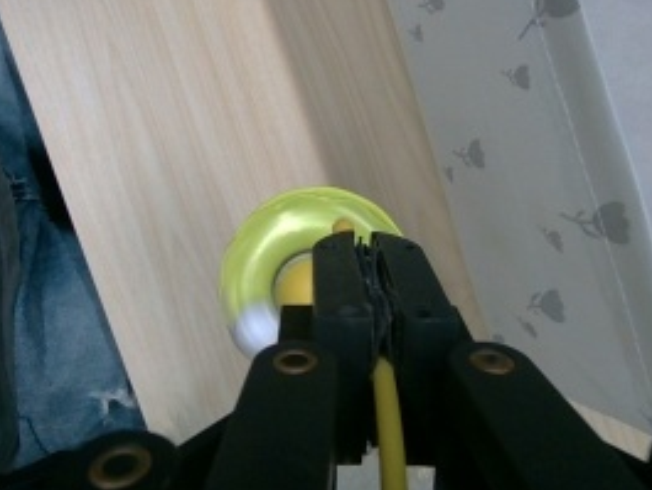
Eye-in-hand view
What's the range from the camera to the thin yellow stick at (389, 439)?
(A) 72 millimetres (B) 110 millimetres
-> (A)
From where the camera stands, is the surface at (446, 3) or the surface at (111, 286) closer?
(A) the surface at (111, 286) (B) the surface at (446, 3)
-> (B)
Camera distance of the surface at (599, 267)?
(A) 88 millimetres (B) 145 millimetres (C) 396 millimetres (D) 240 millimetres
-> (D)
